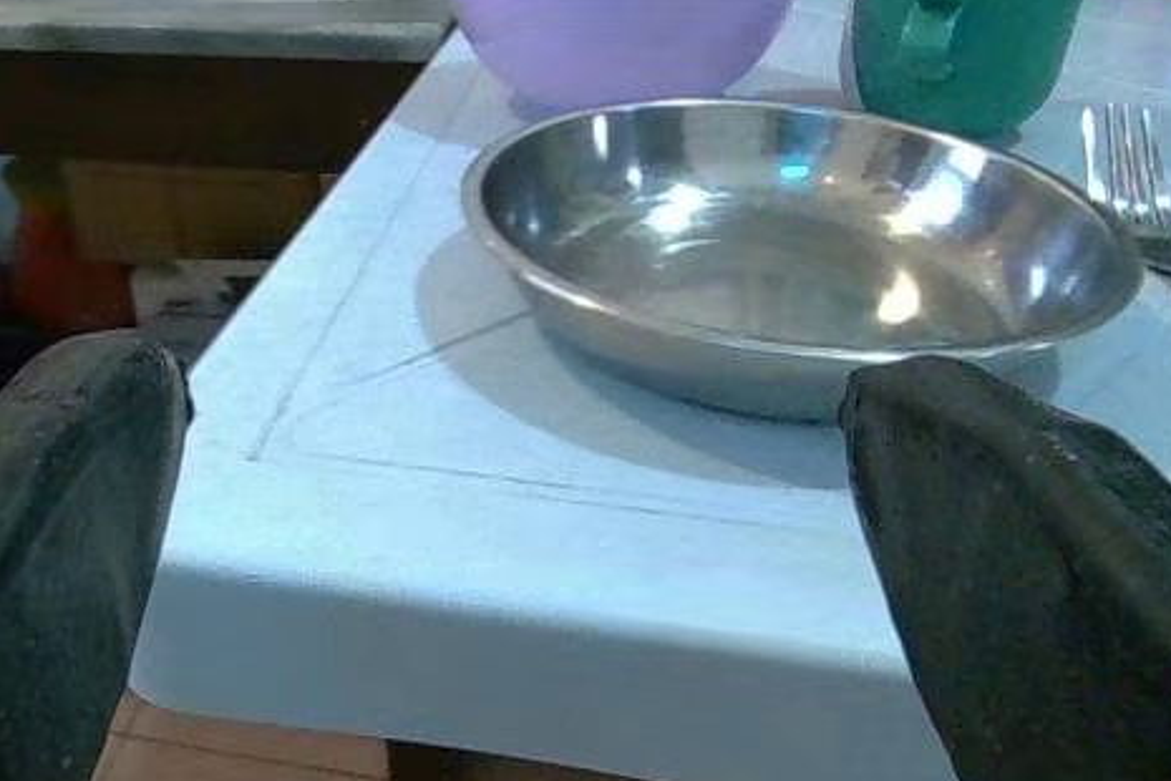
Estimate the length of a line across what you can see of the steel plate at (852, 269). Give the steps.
Real span ≈ 14.1 cm
Edges: (472, 230), (1134, 298)
Apparent span = sqrt((1134 - 472)^2 + (298 - 230)^2) = 665 px
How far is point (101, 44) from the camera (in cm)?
58.5
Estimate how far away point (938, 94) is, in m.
0.356
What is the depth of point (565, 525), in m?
0.197
